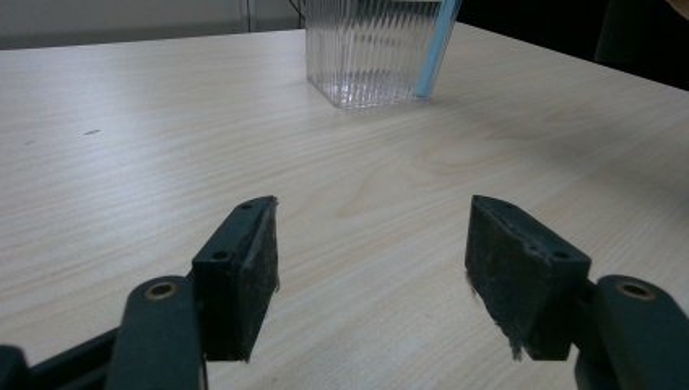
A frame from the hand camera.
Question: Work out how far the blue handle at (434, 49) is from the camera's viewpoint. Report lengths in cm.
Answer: 29.8 cm

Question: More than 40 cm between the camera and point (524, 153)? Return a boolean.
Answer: false

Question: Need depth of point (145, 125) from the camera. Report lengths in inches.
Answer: 9.6 in

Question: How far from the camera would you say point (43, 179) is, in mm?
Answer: 187 mm

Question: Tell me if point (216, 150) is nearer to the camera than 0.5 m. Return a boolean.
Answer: true

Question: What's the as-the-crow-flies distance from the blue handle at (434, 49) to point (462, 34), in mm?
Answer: 359 mm

